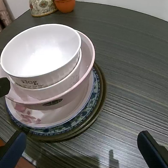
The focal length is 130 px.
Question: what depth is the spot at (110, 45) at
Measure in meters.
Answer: The camera is 0.349 meters from the spot at (110, 45).

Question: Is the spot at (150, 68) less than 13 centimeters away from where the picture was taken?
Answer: no

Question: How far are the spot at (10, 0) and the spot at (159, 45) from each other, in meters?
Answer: ~0.980 meters

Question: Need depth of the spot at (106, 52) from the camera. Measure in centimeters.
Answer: The spot at (106, 52) sits about 33.6 centimeters away.

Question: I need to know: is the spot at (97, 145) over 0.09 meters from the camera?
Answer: yes

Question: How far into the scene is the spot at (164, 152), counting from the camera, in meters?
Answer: It's 0.072 meters away.

